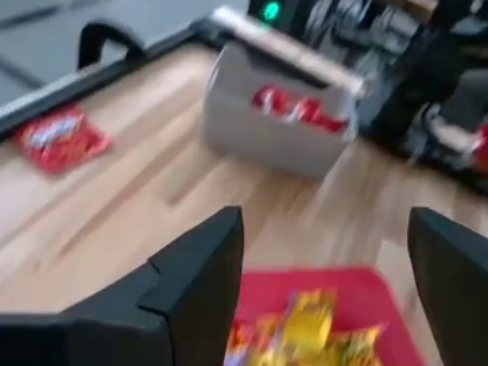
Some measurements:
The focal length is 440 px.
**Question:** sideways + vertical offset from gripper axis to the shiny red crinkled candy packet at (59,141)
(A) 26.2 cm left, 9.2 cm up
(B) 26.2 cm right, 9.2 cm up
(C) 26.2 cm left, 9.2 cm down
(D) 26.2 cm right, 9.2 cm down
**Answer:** (C) 26.2 cm left, 9.2 cm down

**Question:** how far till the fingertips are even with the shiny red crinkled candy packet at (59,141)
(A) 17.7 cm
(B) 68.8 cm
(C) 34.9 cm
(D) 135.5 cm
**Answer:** (C) 34.9 cm

